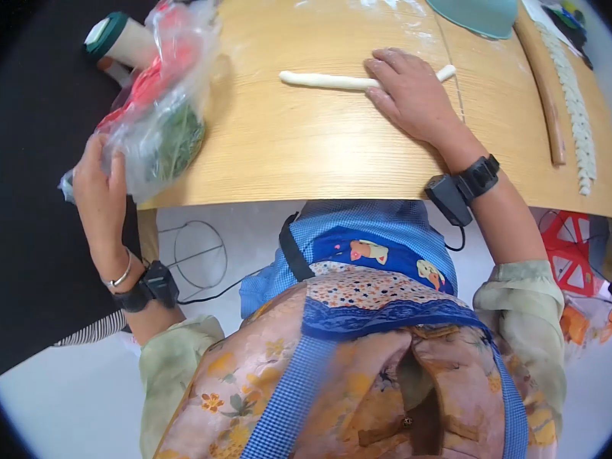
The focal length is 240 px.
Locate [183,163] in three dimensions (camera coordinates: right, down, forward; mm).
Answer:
(-192, -104, 323)

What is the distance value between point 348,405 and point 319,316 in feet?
0.308

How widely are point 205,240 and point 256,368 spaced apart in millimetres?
1051

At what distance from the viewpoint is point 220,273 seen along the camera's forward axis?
108.3 cm

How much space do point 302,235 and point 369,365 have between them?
0.934 ft

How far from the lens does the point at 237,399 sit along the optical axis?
0.137 metres

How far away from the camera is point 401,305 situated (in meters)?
0.204

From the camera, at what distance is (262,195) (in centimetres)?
31.8

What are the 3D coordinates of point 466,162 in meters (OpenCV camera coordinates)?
(0.180, -0.077, 0.213)

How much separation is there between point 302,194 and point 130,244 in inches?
12.30

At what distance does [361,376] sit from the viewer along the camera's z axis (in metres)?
0.132

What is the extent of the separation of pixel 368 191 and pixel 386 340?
188 mm

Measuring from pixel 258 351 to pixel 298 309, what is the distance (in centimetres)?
5.6

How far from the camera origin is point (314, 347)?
0.176m

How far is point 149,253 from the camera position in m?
0.646

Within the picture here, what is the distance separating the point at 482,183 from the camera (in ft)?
0.688

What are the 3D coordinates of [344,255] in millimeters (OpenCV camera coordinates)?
(60, 41, 363)

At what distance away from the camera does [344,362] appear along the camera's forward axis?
0.487ft
